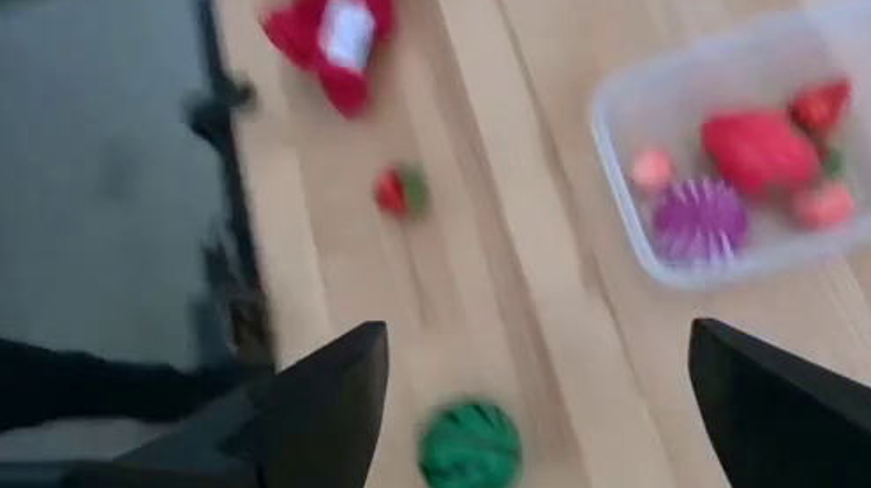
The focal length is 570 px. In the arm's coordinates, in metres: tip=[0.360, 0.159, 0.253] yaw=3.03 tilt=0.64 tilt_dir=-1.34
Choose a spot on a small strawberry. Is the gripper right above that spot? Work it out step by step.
Small strawberry: pixel (399, 184)
Going straight down, the gripper lands at: (602, 371)
Error right in the picture ≈ -0.127 m
Error up in the picture ≈ 0.124 m
Picture right, in the arm's axes = (cos(yaw), sin(yaw)) = (cos(3.03), sin(3.03)) = (-0.994, 0.111)
Picture up, in the arm's axes = (-sin(yaw), cos(yaw)) = (-0.111, -0.994)
Move = error right · picture right + error up · picture up = -0.127 · (-0.994, 0.111) + 0.124 · (-0.111, -0.994) = (0.112, -0.137) m
New position = tip + move = (0.360, 0.159) + (0.112, -0.137) = (0.472, 0.022) m
Length of the move = √(0.112² + (-0.137)²) = 0.177 m
Lined up (within 0.02 m)? 0.177 ≥ 0.02, so no
